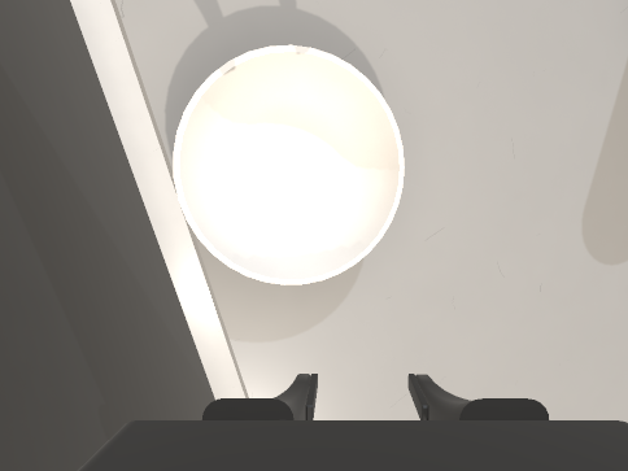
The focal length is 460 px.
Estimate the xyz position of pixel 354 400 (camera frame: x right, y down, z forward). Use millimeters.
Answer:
(27, 109, 297)

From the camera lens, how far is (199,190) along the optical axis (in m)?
0.24

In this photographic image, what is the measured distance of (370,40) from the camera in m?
0.26

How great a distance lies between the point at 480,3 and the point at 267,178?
0.16 m

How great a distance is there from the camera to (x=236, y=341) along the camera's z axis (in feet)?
0.88

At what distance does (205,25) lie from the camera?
237 millimetres

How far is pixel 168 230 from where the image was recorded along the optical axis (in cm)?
107.6

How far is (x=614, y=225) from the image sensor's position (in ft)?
1.08

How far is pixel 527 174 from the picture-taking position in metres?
0.30

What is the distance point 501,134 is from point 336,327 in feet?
0.53

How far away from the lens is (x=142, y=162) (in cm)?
103.9

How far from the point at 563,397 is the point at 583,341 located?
4.8cm

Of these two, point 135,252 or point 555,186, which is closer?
point 555,186

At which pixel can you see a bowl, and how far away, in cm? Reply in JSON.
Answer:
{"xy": [288, 165], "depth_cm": 25.5}

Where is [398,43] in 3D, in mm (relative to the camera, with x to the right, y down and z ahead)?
(48, -108, 264)

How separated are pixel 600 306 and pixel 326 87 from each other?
0.885ft
